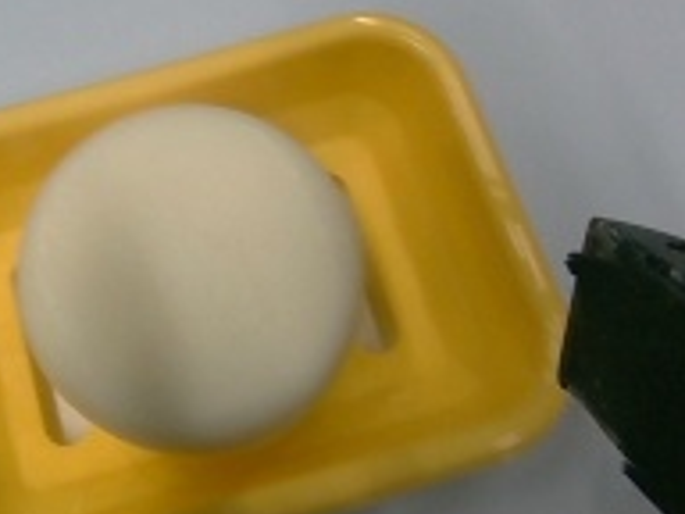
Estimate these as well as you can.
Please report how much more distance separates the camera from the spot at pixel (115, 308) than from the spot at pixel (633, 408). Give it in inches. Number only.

1.5

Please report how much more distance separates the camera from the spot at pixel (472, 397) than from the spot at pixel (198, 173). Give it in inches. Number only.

1.0

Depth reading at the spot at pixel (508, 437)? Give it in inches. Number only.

5.8

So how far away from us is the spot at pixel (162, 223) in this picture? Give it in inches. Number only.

5.3

